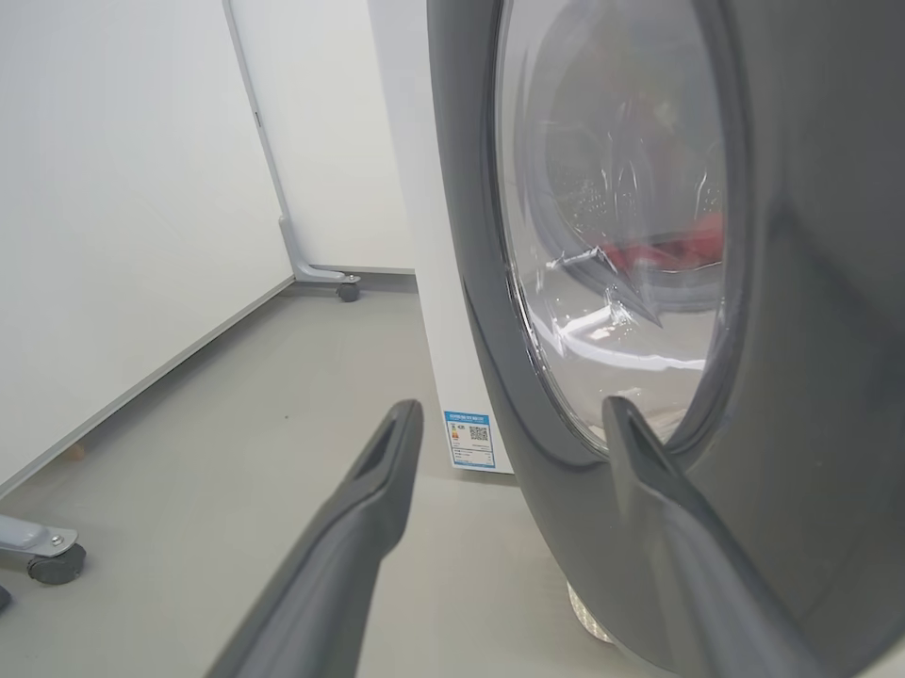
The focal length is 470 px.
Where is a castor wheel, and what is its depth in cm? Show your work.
Pixel: (54, 571)
Endpoints: (30, 576), (84, 559)
Apparent size = sqrt((84 - 30)**2 + (576 - 559)**2) = 57 px
True size ~ 7.1 cm
Depth = focal length * true size / apparent size = 470 * 7.1 / 57 = 58.5 cm
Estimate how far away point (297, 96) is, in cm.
96.6
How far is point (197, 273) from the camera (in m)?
0.96
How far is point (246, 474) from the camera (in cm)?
70.6
